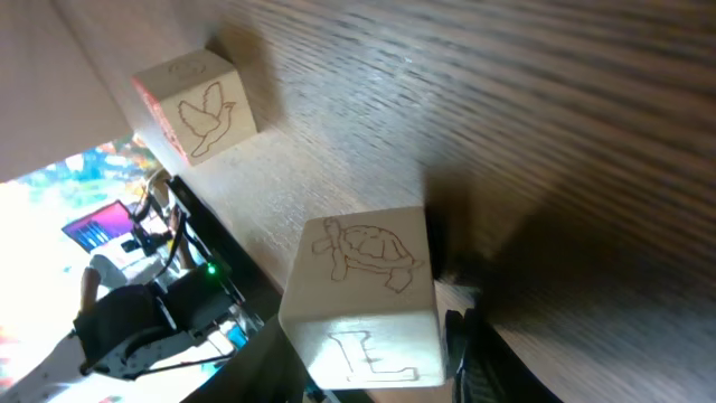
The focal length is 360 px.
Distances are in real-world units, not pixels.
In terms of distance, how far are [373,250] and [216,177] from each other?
0.236 m

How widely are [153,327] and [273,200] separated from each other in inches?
9.85

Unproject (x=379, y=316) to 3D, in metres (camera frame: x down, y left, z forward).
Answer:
(0.022, -0.005, 0.069)

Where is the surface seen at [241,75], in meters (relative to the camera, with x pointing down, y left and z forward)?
(-0.046, 0.042, 0.134)

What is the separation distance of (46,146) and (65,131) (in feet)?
0.153

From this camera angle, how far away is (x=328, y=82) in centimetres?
9.2

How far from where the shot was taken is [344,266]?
7.8cm

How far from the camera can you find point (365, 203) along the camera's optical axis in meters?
0.112

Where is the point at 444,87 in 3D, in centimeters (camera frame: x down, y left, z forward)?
(-2.0, -1.6, 6.4)

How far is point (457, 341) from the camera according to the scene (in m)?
0.084

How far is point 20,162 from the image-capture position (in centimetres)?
70.7

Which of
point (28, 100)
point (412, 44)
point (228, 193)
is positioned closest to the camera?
point (412, 44)

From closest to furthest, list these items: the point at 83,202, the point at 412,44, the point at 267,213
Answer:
the point at 412,44 < the point at 267,213 < the point at 83,202

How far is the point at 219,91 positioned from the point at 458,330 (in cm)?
11.3

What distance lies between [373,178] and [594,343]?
61 millimetres

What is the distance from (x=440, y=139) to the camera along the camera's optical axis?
7.2 cm

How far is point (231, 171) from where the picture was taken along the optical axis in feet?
0.768

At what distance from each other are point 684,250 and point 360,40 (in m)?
0.064

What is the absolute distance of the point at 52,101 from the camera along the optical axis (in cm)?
67.3

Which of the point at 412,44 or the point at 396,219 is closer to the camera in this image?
the point at 412,44

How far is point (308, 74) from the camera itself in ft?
0.318

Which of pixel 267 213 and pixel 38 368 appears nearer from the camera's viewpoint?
pixel 267 213

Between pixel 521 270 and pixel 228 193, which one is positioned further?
pixel 228 193
